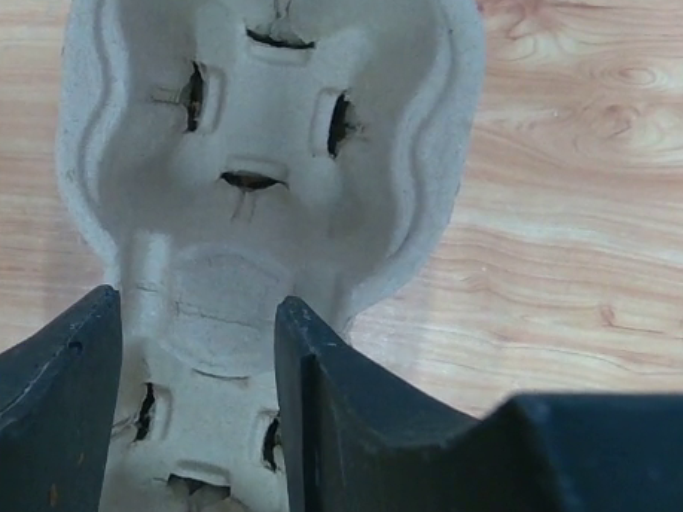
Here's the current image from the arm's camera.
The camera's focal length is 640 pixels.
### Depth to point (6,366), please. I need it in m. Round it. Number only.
0.09

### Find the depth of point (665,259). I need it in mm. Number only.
275

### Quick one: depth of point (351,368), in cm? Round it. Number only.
10

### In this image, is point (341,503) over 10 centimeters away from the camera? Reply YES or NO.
NO

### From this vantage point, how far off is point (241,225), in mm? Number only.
183

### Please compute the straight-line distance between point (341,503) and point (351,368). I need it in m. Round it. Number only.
0.03

